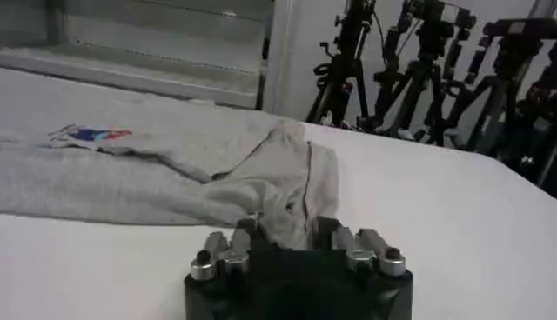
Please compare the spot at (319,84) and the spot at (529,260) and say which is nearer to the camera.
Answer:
spot at (529,260)
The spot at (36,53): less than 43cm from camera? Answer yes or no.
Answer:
No
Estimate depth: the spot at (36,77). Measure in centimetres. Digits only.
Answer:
50.4
